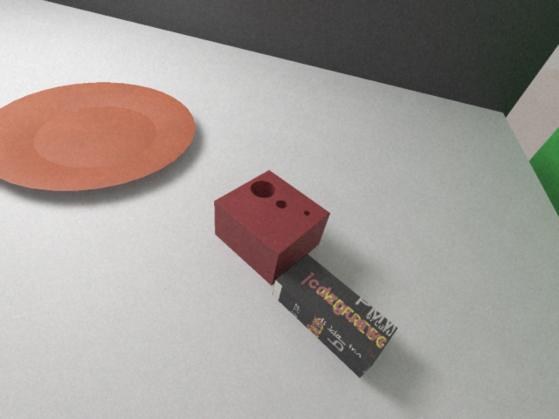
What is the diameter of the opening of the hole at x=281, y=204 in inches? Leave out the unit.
0.5

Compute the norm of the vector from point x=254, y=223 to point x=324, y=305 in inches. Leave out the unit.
3.8

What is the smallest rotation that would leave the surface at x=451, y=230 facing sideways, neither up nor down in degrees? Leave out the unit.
90

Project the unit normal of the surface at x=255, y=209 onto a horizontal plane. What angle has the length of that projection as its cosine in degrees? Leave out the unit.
90

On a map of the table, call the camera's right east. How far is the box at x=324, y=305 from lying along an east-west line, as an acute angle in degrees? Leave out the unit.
43

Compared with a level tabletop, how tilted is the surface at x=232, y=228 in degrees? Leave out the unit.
90

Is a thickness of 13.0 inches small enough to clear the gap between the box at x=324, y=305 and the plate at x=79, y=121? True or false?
false

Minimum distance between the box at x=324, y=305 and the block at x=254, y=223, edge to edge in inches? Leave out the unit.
0.3

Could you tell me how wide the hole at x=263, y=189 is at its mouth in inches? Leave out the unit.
1.0

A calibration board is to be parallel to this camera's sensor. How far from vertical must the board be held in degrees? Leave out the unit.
45

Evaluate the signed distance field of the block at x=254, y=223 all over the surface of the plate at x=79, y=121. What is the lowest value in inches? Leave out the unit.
4.3

